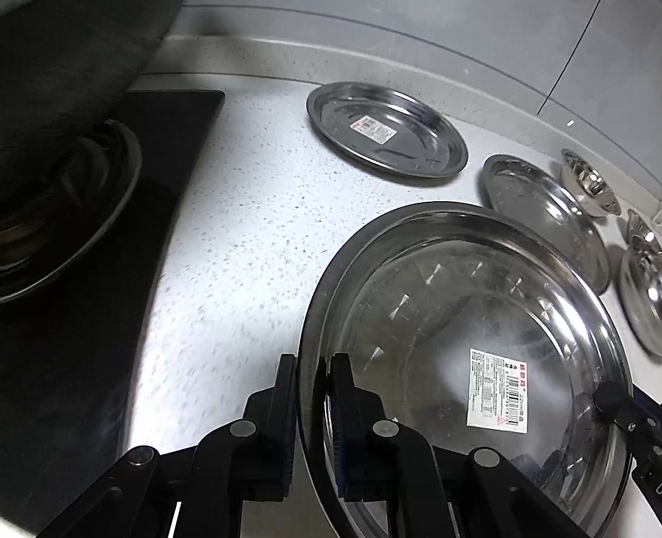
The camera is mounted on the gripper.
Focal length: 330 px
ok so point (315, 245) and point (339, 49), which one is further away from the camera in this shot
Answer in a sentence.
Of point (315, 245) and point (339, 49), the one sitting further away is point (339, 49).
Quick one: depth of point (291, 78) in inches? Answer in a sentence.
From where the picture was taken, point (291, 78) is about 14.1 in away.
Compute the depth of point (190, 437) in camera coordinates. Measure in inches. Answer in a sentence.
Relative to the camera, point (190, 437) sits at a depth of 5.5 in.
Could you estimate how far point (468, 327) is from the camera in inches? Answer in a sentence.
Point (468, 327) has a depth from the camera of 6.8 in.
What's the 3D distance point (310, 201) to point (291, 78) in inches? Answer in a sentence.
Measured point to point, point (310, 201) and point (291, 78) are 8.6 in apart.
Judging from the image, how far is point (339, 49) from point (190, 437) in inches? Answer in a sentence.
The distance of point (339, 49) from point (190, 437) is about 16.1 in.
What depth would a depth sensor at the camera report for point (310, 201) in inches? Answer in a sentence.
The image puts point (310, 201) at a depth of 9.7 in.
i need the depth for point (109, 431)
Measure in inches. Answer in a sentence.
From the lens, point (109, 431) is about 4.9 in away.
